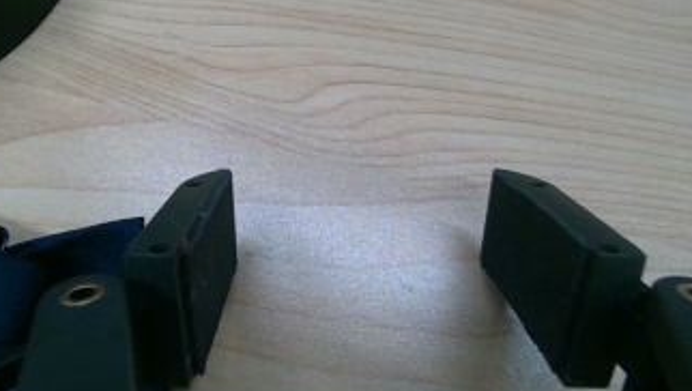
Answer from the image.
Between the spot at pixel (583, 370) and the spot at pixel (405, 91), which is at greater depth? Answer in a sentence.
The spot at pixel (405, 91) is more distant.
Would you say the spot at pixel (24, 13) or the spot at pixel (160, 321) is farther from the camera? Tell me briefly.
The spot at pixel (24, 13), by depth.
Camera-to-spot at pixel (557, 121) range (cm)? Tell me briefly.
Roughly 13.0 cm from the viewpoint.
distance camera the spot at pixel (493, 37)
(in cm) Answer in a sentence.
I'd say 14.4 cm.
